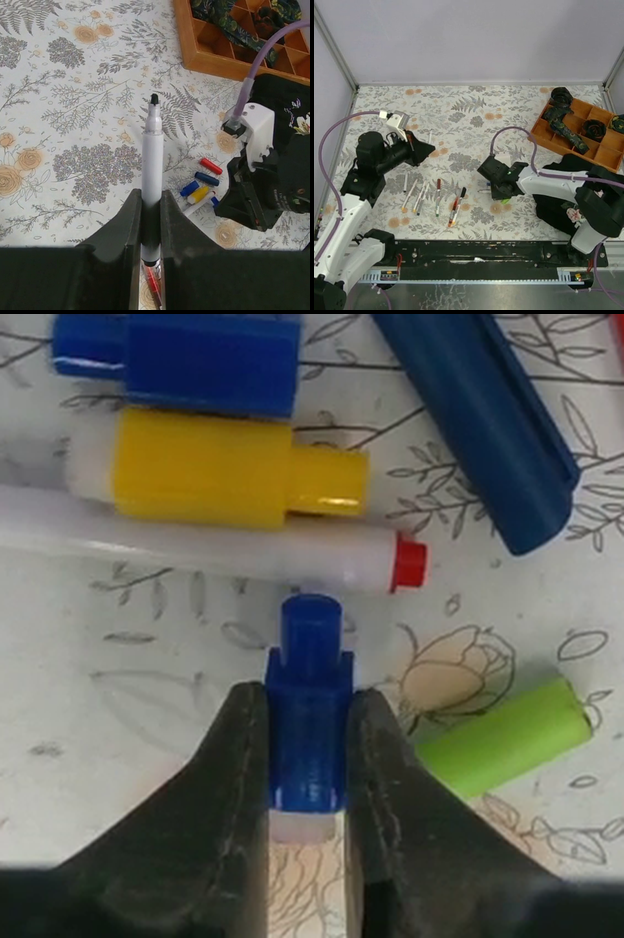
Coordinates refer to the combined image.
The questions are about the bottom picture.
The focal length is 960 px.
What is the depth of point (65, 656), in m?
0.159
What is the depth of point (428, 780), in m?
0.104
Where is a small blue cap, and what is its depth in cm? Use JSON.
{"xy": [309, 656], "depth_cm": 13.8}
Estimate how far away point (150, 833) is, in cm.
9.0
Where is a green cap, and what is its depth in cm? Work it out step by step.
Position in the image: (505, 735)
Opposite edges: (491, 709), (523, 774)
Size in the image = sqrt((523 - 491)^2 + (774 - 709)^2) = 72 px
True size: about 1.2 cm
Depth = focal length * true size / size in the image = 960 * 1.2 / 72 = 16.0 cm
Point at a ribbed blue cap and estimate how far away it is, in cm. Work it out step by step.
Position in the image: (179, 357)
Opposite edges: (48, 341), (299, 365)
Size in the image = sqrt((299 - 48)^2 + (365 - 341)^2) = 252 px
True size: about 3.4 cm
Depth = focal length * true size / size in the image = 960 * 3.4 / 252 = 13.0 cm
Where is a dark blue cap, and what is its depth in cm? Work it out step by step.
Position in the image: (473, 405)
Opposite edges: (437, 429), (529, 376)
Size in the image = sqrt((529 - 437)^2 + (429 - 376)^2) = 106 px
True size: about 1.5 cm
Depth = focal length * true size / size in the image = 960 * 1.5 / 106 = 13.6 cm
